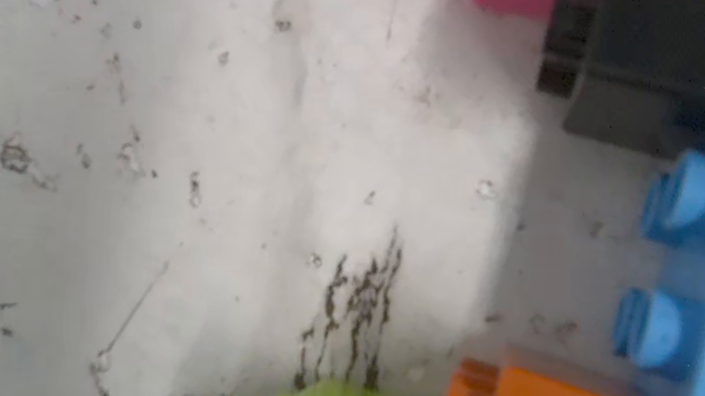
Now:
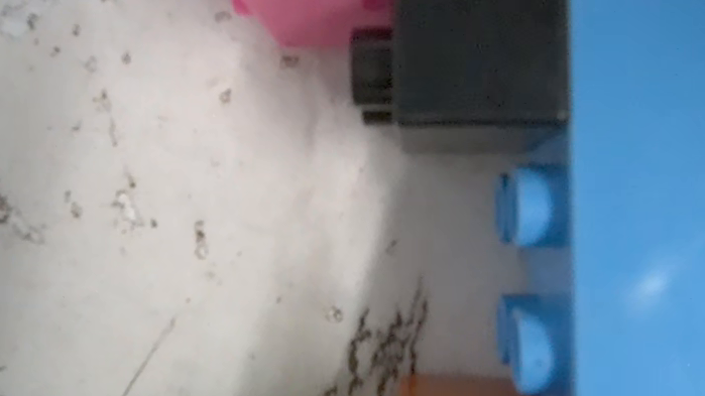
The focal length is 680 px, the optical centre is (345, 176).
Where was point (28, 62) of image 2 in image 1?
[52, 29]
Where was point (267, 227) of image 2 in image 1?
[256, 178]
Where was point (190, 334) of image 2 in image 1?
[181, 276]
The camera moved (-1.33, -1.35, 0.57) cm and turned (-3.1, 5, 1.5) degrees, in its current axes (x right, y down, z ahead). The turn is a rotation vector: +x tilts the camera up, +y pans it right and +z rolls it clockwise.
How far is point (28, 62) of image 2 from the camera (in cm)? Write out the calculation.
Match in image 1: (52, 29)
Lens distortion: small, but non-square pixels can throw off triangulation
Estimated depth ≈ 12.0 cm
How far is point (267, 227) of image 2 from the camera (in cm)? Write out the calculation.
Match in image 1: (256, 178)
Lens distortion: small
With the camera's turn undone = (256, 178) rotated by (3.1, -5, -1.5) degrees = (194, 144)
Parallax in y = 144 - 227 = -83 px
Pixels from centre = 144 - 176 = -32 px
Depth = (focal length * move down - pixels from centre * move ahead) / parallax = (680 * (-1.35) - (-32) * 0.57) / (-83) = (-918 - (-18.24)) / (-83) = -899.76 / (-83) = 10.8 cm
